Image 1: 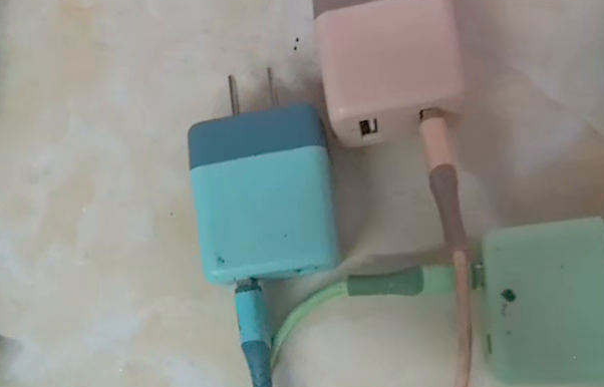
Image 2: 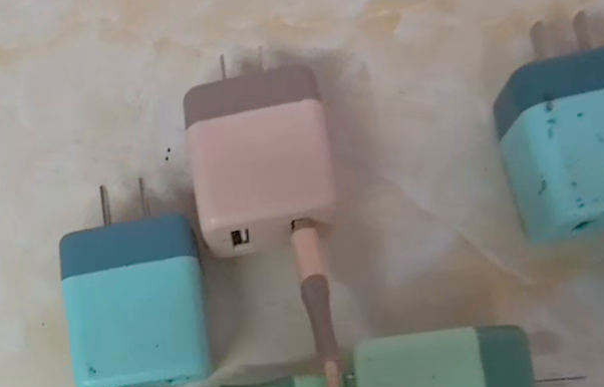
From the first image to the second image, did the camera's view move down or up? Up.
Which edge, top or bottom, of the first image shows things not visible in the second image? Bottom.
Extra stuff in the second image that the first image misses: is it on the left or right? Right.
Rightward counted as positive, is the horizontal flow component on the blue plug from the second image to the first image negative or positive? Positive.
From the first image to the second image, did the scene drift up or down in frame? Down.
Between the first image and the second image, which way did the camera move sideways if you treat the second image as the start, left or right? Left.
